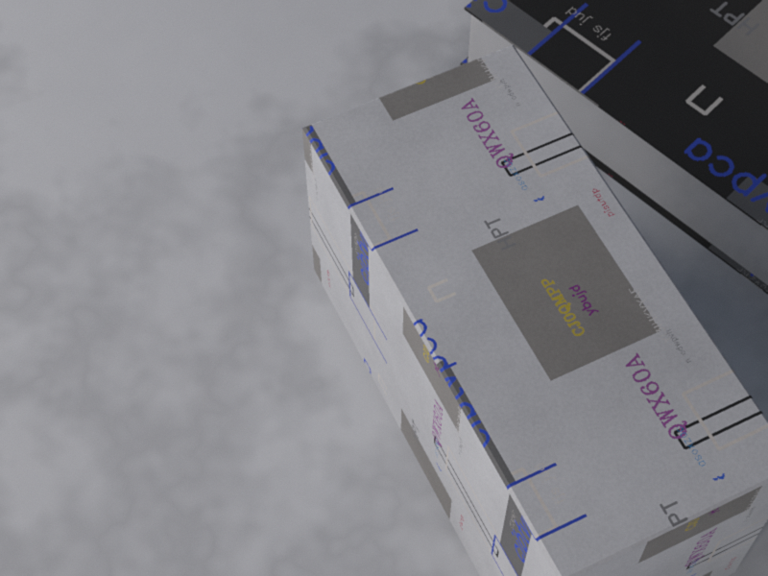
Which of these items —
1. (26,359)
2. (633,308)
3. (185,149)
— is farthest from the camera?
(185,149)

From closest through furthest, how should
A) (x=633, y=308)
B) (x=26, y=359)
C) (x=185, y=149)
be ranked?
(x=633, y=308) < (x=26, y=359) < (x=185, y=149)

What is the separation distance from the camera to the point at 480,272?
35.9 centimetres

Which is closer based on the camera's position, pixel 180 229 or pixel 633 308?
pixel 633 308

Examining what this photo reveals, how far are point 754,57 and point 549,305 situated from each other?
14.1 centimetres

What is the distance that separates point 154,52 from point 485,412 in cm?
20.6

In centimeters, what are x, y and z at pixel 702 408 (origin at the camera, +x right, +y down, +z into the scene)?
(7.4, 2.8, 34.1)

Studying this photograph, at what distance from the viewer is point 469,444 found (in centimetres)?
34.8

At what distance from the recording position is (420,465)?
16.25 inches

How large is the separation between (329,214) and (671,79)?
12.2 cm

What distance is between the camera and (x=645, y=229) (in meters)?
0.45

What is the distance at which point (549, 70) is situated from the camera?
1.466 ft

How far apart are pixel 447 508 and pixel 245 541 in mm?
56

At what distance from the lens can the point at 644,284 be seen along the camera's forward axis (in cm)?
35.7

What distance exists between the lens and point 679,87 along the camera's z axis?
0.44 m

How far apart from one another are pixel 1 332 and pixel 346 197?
12.7cm

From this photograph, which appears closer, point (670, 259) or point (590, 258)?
point (590, 258)

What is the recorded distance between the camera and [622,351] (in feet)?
1.14

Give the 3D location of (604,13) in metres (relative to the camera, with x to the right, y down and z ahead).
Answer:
(0.068, -0.085, 0.457)

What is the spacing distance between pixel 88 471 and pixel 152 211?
87mm

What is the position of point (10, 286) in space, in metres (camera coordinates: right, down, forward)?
(-0.112, 0.000, 0.442)

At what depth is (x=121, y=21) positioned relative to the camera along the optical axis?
19.40 inches
